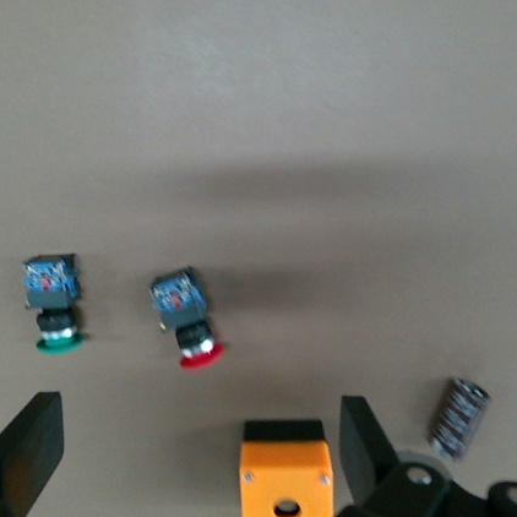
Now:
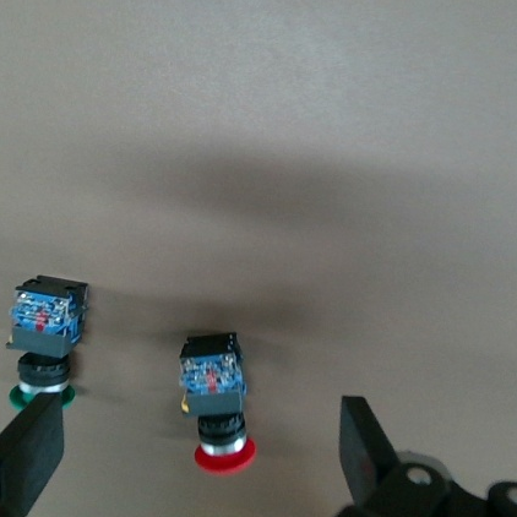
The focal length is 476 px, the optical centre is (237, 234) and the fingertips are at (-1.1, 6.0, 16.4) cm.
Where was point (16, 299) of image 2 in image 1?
[25, 271]
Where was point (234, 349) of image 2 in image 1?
[188, 275]
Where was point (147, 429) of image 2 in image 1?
[143, 356]
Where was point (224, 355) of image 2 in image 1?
[180, 279]
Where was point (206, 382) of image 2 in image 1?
[172, 302]
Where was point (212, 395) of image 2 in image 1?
[178, 311]
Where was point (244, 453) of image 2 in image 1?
[214, 352]
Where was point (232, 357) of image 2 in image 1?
[185, 279]
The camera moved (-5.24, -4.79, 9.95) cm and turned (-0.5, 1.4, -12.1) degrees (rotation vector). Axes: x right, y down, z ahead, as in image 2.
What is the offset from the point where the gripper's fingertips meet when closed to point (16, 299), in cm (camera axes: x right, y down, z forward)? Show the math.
In image 1: (25, 271)
Lens distortion: small
Corrected for the turn = (25, 271) rotated by (0.5, -1.4, 12.1) degrees = (8, 220)
Shift in y = 220 − 299 = -79 px
Pixels from centre = 220 − 234 = -14 px
Depth = (focal length × move down − pixels from centre × move ahead) ÷ shift = (476 × (-4.79) − (-14) × 9.95) ÷ (-79) = (-2280.04 − (-139.3)) ÷ (-79) = -2140.74 ÷ (-79) = 27.1 cm
Right of the camera = (x − centre x) × depth ÷ focal length = (16 − 237) × 27.1 ÷ 476 = -12.6 cm
Down from the camera = (y − centre y) × depth ÷ focal length = (299 − 234) × 27.1 ÷ 476 = 3.7 cm
Offset = (right, down, depth) − fingertips = (-12.6, 3.7, 27.1) − (-1.1, 6.0, 16.4) = (-11.5, -2.3, 10.7) cm
Between the fingers? no
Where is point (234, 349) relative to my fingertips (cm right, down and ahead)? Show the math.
In image 1: (188, 275)
Lens distortion: small
Corrected for the turn = (188, 275) rotated by (0.5, -1.4, 12.1) degrees = (169, 259)
Shift in y = 259 − 349 = -90 px
Pixels from centre = 259 − 234 = 25 px
Depth = (focal length × move down − pixels from centre × move ahead) ÷ shift = (476 × (-4.79) − 25 × 9.95) ÷ (-90) = (-2280.04 − 248.75) ÷ (-90) = -2528.79 ÷ (-90) = 28.1 cm
Right of the camera = (x − centre x) × depth ÷ focal length = (234 − 237) × 28.1 ÷ 476 = -0.2 cm
Down from the camera = (y − centre y) × depth ÷ focal length = (349 − 234) × 28.1 ÷ 476 = 6.8 cm
Offset = (right, down, depth) − fingertips = (-0.2, 6.8, 28.1) − (-1.1, 6.0, 16.4) = (0.9, 0.8, 11.7) cm
Between the fingers? no
